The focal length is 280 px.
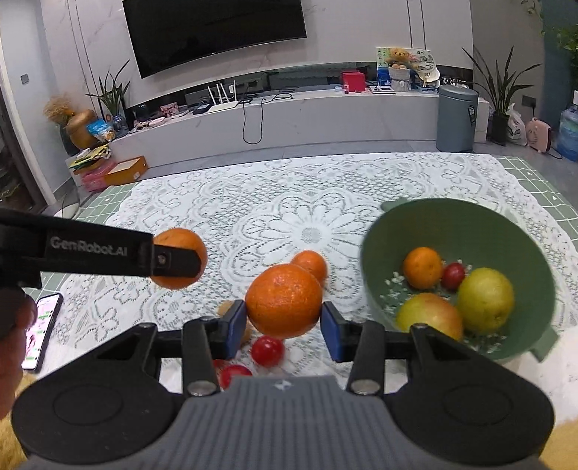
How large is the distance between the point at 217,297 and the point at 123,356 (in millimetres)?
261

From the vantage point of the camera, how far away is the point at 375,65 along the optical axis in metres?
1.588

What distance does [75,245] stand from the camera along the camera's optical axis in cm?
7.8

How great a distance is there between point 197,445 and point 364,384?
0.131 feet

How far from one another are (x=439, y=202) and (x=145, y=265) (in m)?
0.287

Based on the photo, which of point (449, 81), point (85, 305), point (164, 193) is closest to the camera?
point (85, 305)

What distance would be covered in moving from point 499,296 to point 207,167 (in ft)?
5.678

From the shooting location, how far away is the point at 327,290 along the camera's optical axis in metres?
0.311

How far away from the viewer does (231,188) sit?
1.752 ft

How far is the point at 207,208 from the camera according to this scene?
489mm

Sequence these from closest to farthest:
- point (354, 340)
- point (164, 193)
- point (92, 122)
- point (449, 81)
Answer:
point (354, 340) < point (164, 193) < point (449, 81) < point (92, 122)

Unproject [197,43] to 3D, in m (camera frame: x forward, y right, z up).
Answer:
(1.467, -0.600, 1.277)

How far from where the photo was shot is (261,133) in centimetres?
170.2

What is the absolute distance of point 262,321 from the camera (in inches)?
5.58

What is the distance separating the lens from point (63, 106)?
1660mm

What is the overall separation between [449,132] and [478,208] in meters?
1.438

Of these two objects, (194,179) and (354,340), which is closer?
(354,340)

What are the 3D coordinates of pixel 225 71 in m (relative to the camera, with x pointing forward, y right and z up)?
(1.663, -0.437, 1.140)

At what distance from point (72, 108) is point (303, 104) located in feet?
6.971

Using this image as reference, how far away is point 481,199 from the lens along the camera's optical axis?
1.300 ft

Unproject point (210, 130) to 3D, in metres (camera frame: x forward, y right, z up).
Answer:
(1.707, -0.515, 0.694)

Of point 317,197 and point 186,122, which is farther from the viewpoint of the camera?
point 186,122

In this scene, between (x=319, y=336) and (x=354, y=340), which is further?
(x=319, y=336)
